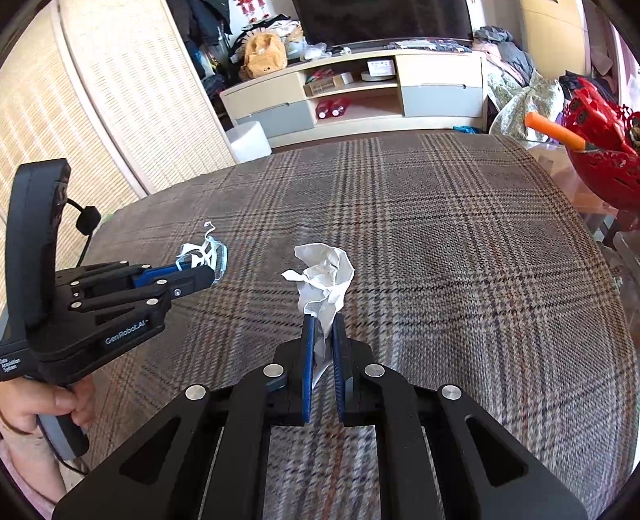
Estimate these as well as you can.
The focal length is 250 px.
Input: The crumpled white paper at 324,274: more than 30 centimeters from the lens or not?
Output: No
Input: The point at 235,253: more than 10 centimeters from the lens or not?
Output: Yes
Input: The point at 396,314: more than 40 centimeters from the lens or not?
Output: No
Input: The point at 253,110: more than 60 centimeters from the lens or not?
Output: Yes
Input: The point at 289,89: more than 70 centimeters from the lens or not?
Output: Yes
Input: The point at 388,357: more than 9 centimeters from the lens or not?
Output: Yes
